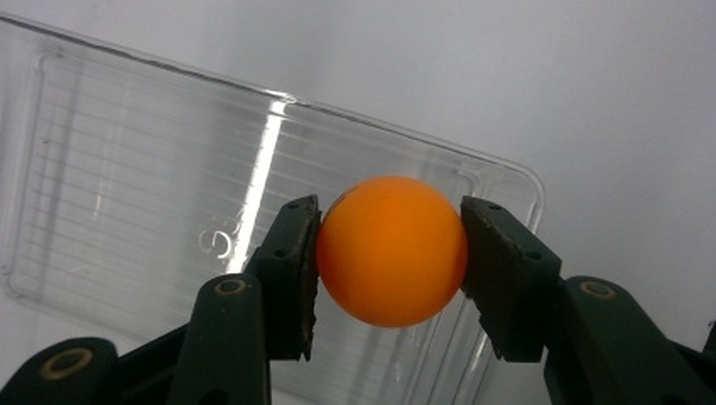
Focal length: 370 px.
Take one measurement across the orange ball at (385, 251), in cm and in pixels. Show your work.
True size ≈ 3.3 cm
Edges: (318, 251), (466, 251)
Size in pixels = 466 - 318 = 148 px
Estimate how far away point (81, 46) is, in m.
0.203
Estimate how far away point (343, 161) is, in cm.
19.1
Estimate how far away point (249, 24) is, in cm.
19.1
